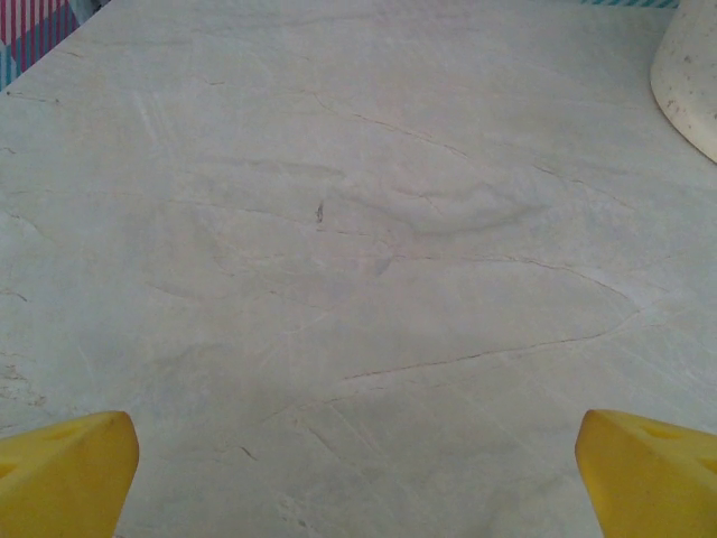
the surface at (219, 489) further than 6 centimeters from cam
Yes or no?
Yes
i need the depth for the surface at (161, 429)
14.4 centimeters
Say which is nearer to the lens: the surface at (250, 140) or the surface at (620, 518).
The surface at (620, 518)
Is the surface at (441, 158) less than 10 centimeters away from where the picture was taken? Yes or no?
No
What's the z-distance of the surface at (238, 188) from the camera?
21.4 centimeters
